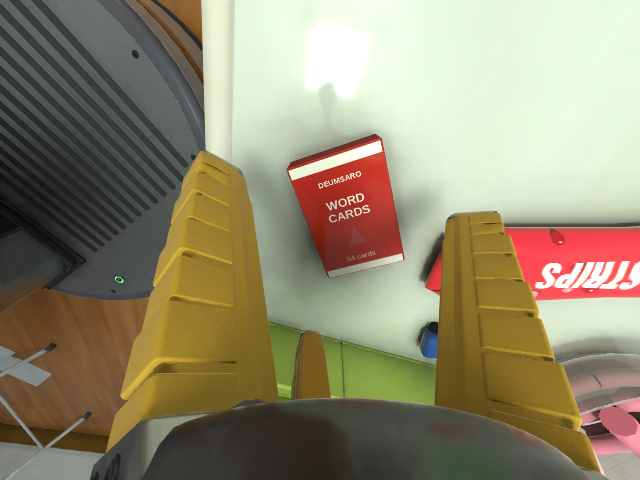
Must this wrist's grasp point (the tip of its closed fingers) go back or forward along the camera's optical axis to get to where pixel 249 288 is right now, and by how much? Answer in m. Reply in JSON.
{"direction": "back", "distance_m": 0.070}

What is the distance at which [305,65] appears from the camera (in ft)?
0.46

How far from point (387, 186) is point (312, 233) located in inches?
2.32

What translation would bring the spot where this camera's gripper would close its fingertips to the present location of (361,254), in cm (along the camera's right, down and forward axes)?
(2.4, 0.2, 4.4)

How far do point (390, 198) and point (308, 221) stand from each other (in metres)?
0.06

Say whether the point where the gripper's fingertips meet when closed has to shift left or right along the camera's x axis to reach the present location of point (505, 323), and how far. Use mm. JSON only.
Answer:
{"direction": "right", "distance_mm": 42}

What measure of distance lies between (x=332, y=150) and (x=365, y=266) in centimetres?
8.7

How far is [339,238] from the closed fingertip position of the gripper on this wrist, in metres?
0.04

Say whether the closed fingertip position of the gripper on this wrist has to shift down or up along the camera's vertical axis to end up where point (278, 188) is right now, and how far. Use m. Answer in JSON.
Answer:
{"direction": "up", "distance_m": 0.046}

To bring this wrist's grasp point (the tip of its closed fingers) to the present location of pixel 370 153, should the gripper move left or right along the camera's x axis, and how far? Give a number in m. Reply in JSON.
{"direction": "right", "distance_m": 0.023}

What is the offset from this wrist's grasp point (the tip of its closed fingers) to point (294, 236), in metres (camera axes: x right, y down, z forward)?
(-0.027, -0.012, 0.061)

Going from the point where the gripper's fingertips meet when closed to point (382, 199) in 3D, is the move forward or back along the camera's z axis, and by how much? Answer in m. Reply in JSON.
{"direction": "forward", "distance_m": 0.022}

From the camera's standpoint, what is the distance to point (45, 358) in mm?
1039

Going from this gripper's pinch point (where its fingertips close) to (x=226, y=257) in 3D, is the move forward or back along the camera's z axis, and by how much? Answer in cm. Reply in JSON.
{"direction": "back", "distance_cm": 7.0}

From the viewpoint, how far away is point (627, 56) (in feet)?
0.44

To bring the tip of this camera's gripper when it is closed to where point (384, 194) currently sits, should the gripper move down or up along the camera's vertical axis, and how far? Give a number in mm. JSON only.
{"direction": "up", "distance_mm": 38}

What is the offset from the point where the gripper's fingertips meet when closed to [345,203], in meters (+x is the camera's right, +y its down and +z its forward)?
(0.010, -0.033, 0.025)

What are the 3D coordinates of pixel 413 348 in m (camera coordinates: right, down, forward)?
(0.100, 0.116, 0.260)

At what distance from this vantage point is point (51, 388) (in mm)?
1155

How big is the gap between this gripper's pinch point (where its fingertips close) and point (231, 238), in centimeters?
7.2
